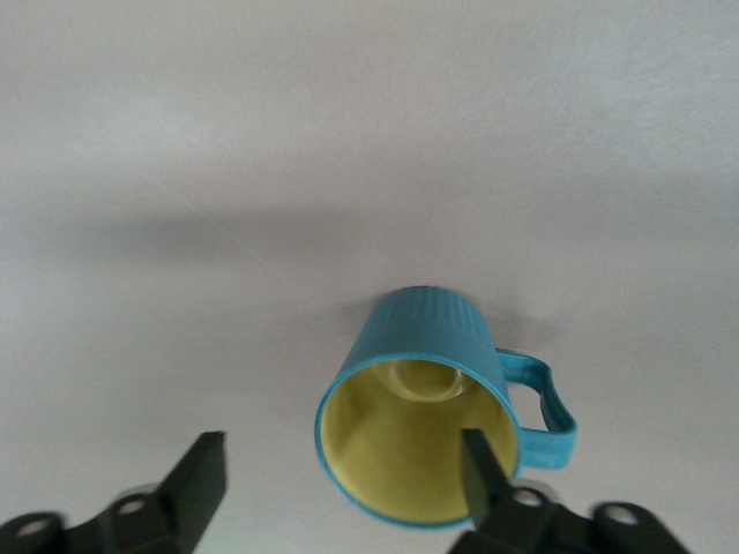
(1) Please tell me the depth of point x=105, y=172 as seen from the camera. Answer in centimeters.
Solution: It's 27.2 centimeters away.
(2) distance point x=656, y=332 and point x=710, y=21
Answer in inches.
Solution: Around 6.1 inches.
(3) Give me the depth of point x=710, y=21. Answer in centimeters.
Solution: Looks like 20.6 centimeters.
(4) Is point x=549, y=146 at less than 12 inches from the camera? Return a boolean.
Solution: True
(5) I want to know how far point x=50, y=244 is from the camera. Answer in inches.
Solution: 11.5 inches from the camera.
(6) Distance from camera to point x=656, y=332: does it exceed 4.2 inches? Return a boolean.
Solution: True
